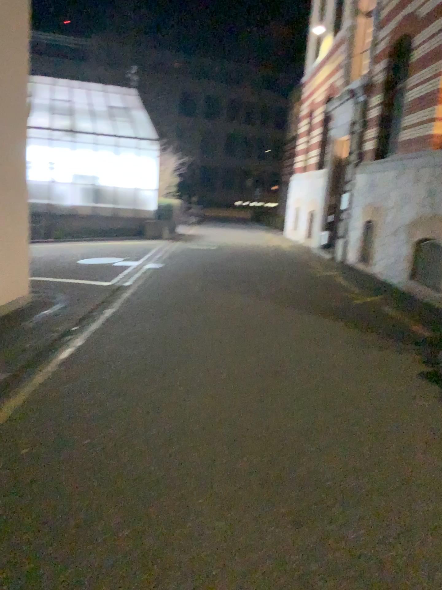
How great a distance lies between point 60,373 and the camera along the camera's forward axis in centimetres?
405

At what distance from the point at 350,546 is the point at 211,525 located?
0.62m

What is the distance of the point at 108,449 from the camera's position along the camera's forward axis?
2885 millimetres

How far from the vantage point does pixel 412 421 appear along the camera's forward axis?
349 centimetres

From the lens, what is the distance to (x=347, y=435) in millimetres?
3223

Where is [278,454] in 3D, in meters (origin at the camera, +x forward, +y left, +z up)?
(2.93, -0.35, -0.99)

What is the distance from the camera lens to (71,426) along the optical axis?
10.3 feet

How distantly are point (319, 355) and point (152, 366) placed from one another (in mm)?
1691

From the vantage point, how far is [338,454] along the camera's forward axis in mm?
2973

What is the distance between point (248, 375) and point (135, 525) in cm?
212

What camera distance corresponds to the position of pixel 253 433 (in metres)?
3.18

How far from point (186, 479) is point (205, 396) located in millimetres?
1147

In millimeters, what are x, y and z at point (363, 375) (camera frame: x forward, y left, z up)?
(4383, -1288, -781)

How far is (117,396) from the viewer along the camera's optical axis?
12.0ft

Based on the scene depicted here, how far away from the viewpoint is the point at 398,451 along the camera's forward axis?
3043 mm

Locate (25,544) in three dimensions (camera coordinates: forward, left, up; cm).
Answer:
(209, 83, -109)

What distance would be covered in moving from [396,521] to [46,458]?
189cm
